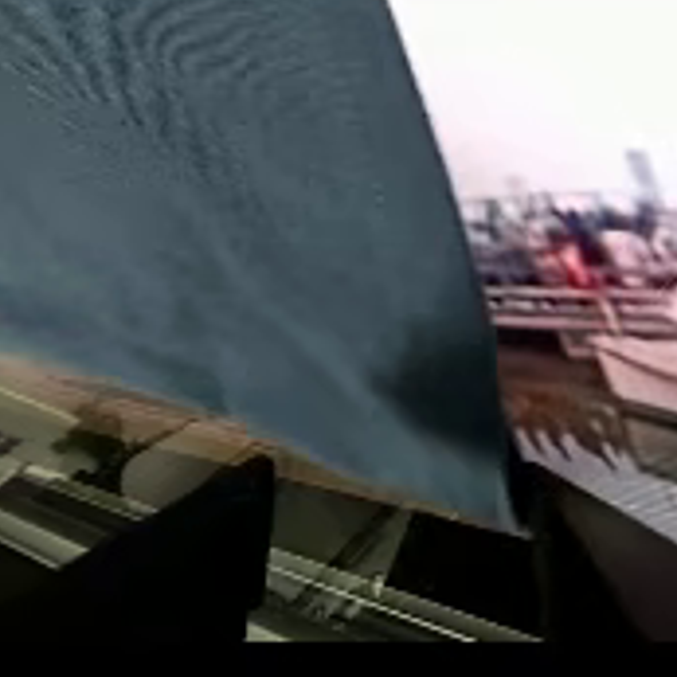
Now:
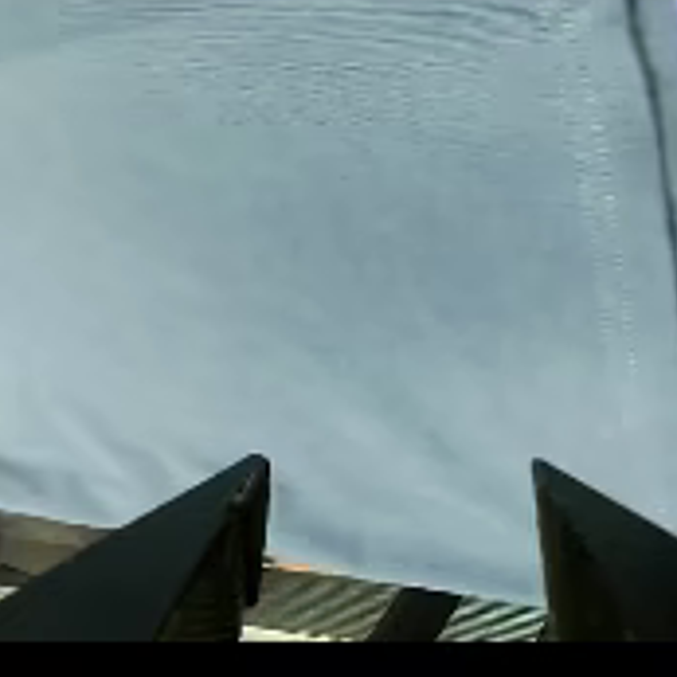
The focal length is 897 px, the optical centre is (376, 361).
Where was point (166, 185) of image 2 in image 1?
out of view
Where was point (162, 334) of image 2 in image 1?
out of view
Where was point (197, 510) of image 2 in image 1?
on the gripper
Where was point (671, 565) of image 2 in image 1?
on the gripper
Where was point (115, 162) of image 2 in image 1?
out of view
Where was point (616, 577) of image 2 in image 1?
on the gripper
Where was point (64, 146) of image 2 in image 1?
out of view
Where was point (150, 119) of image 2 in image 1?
out of view
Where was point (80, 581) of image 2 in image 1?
on the gripper
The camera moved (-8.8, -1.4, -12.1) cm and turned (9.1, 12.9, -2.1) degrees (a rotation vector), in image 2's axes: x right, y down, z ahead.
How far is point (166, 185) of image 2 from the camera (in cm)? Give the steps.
In image 1: out of view, so can't triangulate
Estimated depth ≈ 30.2 cm
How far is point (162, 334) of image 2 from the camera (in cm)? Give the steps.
In image 1: out of view, so can't triangulate
Estimated depth ≈ 33.9 cm
